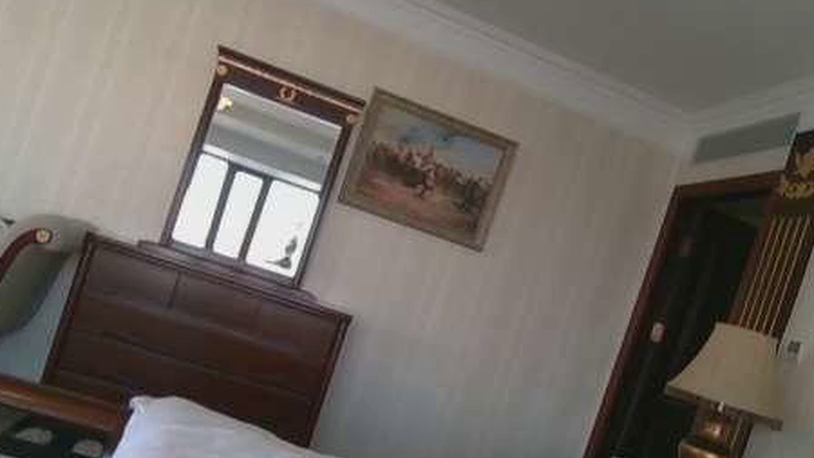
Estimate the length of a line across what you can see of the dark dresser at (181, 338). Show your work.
Actual span ≈ 113.3 cm
Edges: (67, 303), (328, 384)
Span in the image = √((328 − 67)² + (384 − 303)²) = 273 px
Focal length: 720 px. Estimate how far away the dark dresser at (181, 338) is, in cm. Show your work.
Depth = focal length × actual span / span in the image = 720 × 113.3 / 273 = 298.8 cm
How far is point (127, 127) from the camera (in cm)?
335.4
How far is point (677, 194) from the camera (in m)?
3.897
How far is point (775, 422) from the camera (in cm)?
257.7
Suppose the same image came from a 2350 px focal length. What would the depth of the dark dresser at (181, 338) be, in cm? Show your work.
Depth = focal length × actual span / span in the image = 2350 × 113.3 / 273 = 975.3 cm
